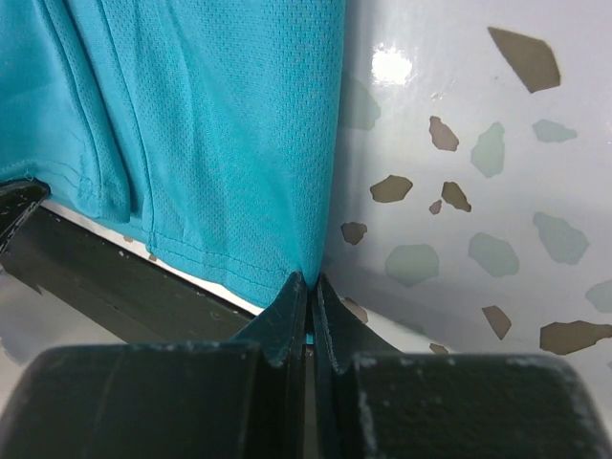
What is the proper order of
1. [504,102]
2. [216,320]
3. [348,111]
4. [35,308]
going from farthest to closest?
[35,308]
[216,320]
[348,111]
[504,102]

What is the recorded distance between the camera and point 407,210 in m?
0.114

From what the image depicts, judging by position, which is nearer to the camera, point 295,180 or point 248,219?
point 295,180

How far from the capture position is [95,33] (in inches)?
5.45

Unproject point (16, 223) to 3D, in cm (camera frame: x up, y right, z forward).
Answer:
(0.7, -18.3, 22.8)

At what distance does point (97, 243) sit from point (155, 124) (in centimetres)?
13.9

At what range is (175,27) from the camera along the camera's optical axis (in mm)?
119

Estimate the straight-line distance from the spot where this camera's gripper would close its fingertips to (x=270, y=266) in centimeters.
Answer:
1.7

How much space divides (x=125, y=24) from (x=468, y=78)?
11.4cm

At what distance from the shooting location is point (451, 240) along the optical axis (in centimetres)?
11.2

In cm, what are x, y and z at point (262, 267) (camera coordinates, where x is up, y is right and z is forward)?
(-1.3, -2.1, 15.5)

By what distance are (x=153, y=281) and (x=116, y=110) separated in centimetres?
10.9

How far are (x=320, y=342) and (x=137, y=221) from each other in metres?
0.144

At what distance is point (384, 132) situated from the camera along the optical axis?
10.5cm

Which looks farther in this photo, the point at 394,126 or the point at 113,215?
the point at 113,215

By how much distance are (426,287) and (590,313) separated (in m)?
0.045

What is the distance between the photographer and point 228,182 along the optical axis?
14.3 cm

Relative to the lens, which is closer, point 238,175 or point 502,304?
point 502,304

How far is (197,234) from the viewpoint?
6.42 inches

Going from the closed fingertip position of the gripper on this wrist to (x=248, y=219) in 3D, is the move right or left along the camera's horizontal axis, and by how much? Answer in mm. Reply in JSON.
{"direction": "left", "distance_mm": 24}

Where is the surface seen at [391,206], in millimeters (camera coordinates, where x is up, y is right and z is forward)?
(9, 24, 116)

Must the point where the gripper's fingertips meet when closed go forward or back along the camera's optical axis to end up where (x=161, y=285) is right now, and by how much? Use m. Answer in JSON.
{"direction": "forward", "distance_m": 0.076}

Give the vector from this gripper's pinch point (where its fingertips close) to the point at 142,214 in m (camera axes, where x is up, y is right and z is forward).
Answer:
(0.028, -0.083, 0.035)

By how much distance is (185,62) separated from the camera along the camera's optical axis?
12.5cm

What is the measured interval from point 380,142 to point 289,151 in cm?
2.7

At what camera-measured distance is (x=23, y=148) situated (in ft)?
0.679

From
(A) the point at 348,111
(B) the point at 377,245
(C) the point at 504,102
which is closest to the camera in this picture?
(C) the point at 504,102
